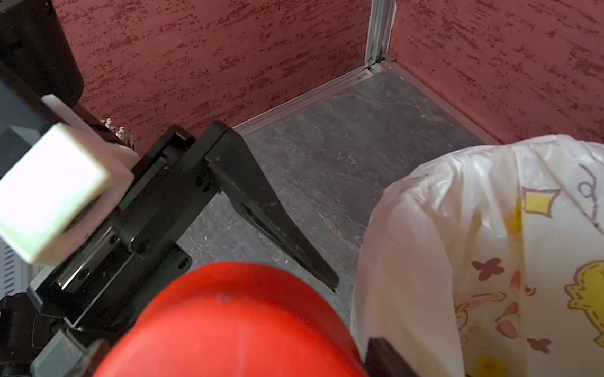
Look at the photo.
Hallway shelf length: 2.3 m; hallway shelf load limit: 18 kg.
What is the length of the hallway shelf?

2.3 m

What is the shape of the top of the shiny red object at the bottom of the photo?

Rounded

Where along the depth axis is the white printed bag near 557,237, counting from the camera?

28.2 centimeters

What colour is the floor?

Dark grey

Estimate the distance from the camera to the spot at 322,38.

73.7 centimeters

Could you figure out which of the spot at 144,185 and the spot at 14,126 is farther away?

the spot at 144,185

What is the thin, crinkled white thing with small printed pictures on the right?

It is a white plastic bag with printed pictures on it.

